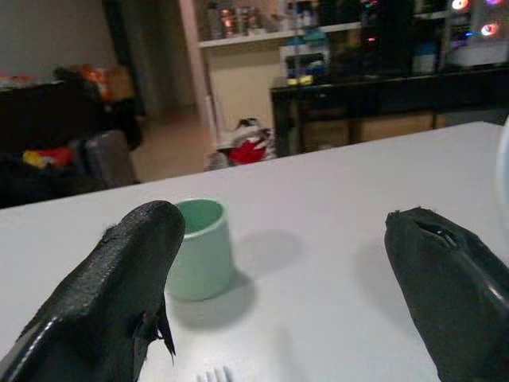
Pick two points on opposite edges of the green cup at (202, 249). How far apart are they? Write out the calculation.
Actual size ≈ 10.5 cm
Endpoints: (196, 300), (209, 199)
Size in the image = √((209 − 196)² + (300 − 199)²) = 102 px
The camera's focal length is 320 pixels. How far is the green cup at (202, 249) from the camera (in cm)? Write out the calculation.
Distance = focal length × actual size / size in the image = 320 × 10.5 / 102 = 32.9 cm
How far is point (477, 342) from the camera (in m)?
0.064
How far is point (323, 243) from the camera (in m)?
0.388
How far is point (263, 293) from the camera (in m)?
0.324
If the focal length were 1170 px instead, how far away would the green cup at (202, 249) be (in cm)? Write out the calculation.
Distance = focal length × actual size / size in the image = 1170 × 10.5 / 102 = 120.4 cm
